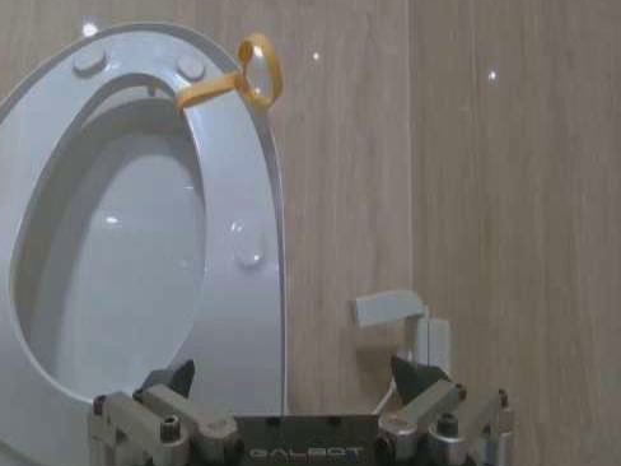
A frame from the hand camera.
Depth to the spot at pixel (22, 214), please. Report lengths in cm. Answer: Approximately 42.0 cm.
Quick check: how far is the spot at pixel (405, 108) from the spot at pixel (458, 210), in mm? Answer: 263 mm or so.
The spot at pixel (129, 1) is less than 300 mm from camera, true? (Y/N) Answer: N
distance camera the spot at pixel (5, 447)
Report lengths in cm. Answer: 40.0 cm or so.
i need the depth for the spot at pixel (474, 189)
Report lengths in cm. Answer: It's about 66.7 cm away.
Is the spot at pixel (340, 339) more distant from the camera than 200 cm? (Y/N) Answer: N
